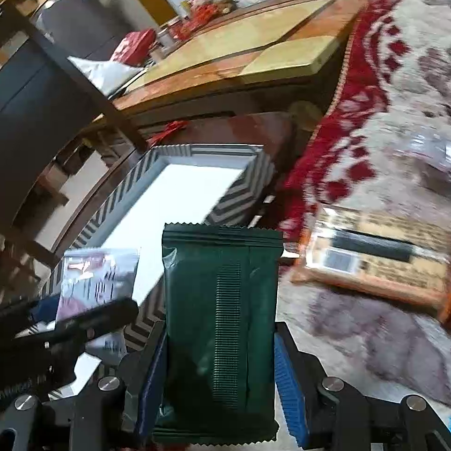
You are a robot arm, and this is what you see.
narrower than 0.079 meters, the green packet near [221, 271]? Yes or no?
Yes
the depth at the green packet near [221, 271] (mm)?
About 117 millimeters
